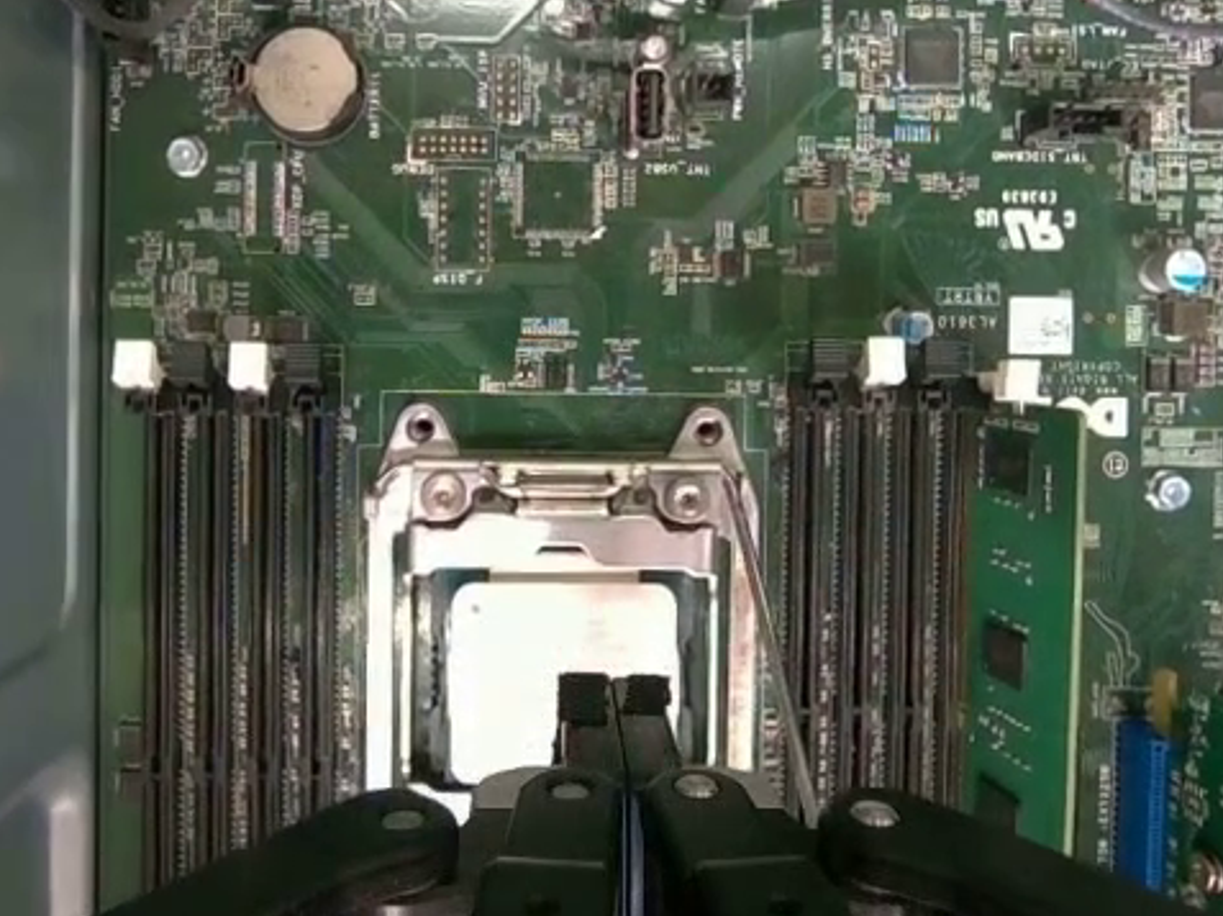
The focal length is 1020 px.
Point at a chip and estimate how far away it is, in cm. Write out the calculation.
Pixel: (1214, 85)
Edges: (1219, 67), (1219, 132)
Size in the image = 132 - 67 = 65 px
Actual size ≈ 1.3 cm
Depth = focal length * actual size / size in the image = 1020 * 1.3 / 65 = 20.4 cm
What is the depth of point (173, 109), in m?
0.20
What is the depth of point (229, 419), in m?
0.19
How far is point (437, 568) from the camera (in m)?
0.19
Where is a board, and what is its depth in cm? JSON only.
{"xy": [980, 160], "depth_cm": 20.1}
